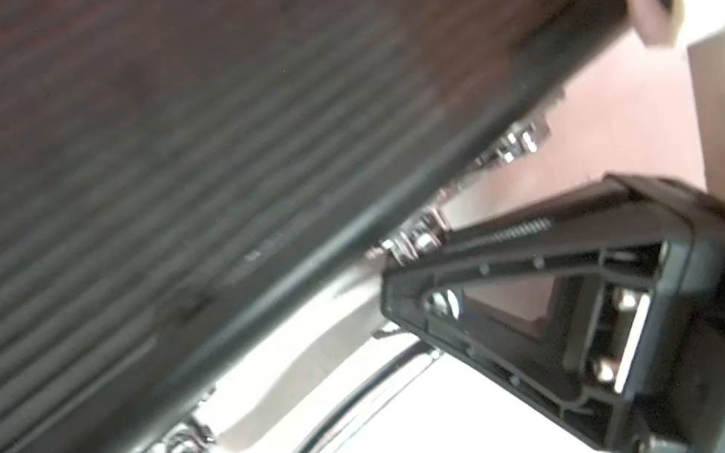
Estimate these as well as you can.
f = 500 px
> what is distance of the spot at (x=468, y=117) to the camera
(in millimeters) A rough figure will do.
Close to 140 millimetres.
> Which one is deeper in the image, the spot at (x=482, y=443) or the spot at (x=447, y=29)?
The more distant is the spot at (x=482, y=443).
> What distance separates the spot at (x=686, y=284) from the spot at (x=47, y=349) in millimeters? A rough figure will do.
Close to 153 millimetres.
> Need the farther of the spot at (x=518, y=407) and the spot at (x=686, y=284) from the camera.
That's the spot at (x=518, y=407).
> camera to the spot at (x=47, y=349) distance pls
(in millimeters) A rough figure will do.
Roughly 98 millimetres from the viewpoint.
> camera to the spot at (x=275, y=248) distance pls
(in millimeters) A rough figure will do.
116 millimetres or so.
